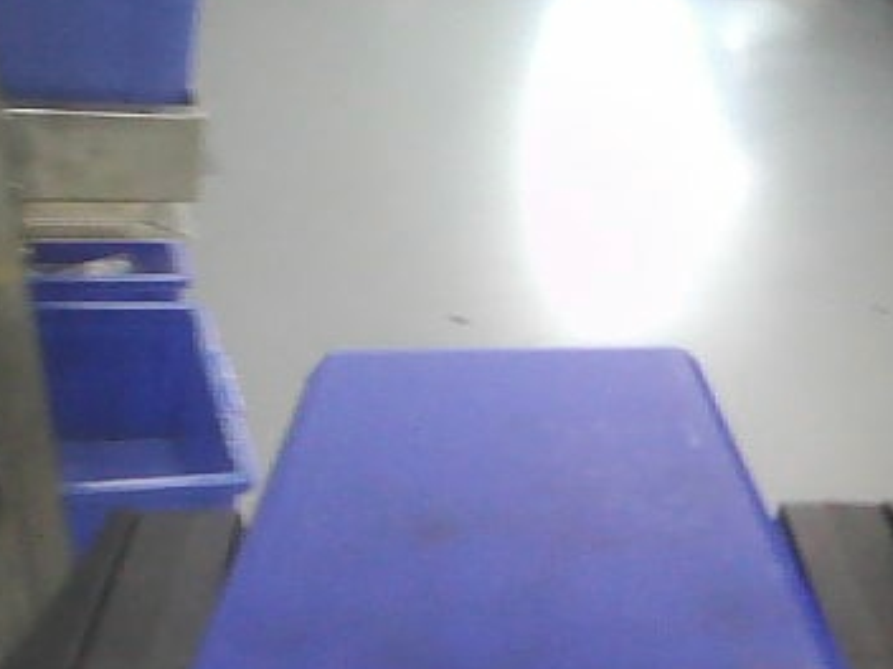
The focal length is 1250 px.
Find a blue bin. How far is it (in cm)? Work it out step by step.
Pixel: (518, 657)
Opposite edges: (211, 624), (823, 624)
Size in pixels = 823 - 211 = 612 px
Actual size ≈ 4.0 cm
Depth = focal length × actual size / size in pixels = 1250 × 4.0 / 612 = 8.2 cm
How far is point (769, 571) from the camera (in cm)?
8.6
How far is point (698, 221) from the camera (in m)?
2.713
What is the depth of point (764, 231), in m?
2.696
